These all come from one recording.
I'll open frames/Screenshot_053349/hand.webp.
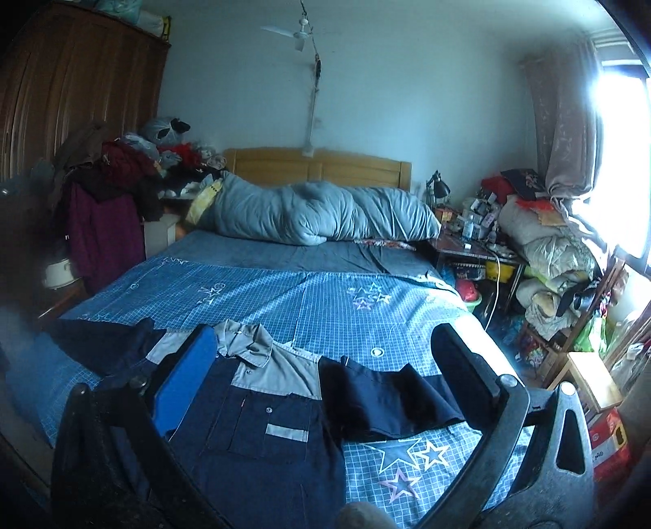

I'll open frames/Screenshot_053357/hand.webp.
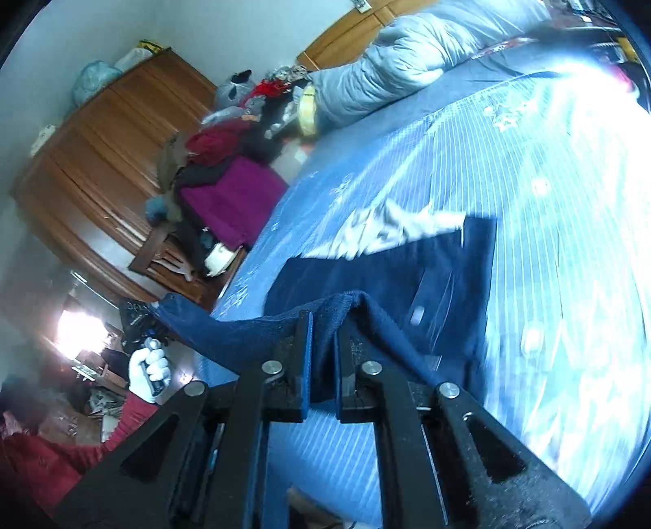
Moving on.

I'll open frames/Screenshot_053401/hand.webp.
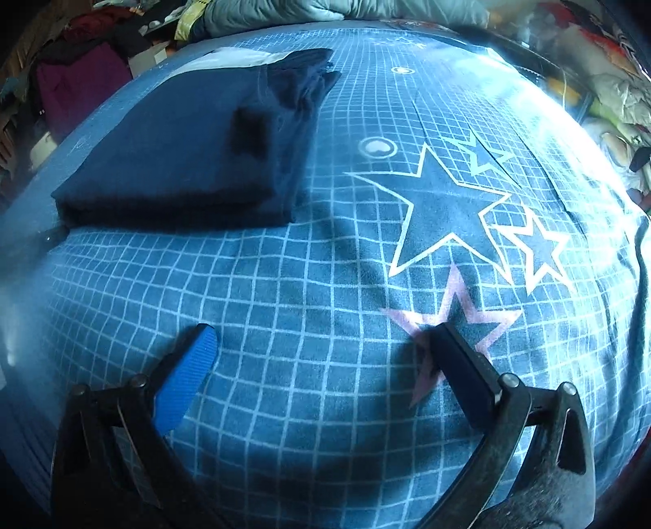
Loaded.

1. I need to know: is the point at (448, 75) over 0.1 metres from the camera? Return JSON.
{"answer": true}
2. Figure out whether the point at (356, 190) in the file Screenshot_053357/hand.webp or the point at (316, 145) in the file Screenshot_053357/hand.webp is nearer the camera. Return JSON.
{"answer": "point at (356, 190) in the file Screenshot_053357/hand.webp"}
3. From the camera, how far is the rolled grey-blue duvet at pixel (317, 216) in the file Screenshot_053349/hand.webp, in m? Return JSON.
{"answer_m": 1.32}
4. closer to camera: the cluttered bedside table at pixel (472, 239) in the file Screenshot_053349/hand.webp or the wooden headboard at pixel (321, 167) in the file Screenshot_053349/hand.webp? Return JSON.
{"answer": "cluttered bedside table"}
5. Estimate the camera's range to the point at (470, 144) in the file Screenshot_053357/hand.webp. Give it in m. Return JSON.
{"answer_m": 0.44}
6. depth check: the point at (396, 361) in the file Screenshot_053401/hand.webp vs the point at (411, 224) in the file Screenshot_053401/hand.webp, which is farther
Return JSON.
{"answer": "point at (411, 224) in the file Screenshot_053401/hand.webp"}
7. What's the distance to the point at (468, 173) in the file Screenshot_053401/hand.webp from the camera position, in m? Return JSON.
{"answer_m": 0.16}
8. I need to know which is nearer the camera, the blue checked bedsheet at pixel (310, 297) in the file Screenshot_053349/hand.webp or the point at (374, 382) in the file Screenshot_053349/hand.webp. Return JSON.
{"answer": "point at (374, 382) in the file Screenshot_053349/hand.webp"}
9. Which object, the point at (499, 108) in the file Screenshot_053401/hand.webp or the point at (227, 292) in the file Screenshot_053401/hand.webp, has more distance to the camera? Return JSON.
{"answer": "point at (499, 108) in the file Screenshot_053401/hand.webp"}
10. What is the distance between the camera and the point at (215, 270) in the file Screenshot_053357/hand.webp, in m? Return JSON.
{"answer_m": 1.34}
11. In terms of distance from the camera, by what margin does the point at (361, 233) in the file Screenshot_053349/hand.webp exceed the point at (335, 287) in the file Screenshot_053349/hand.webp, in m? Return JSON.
{"answer_m": 0.52}
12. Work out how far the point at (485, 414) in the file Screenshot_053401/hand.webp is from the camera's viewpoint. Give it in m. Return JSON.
{"answer_m": 0.06}
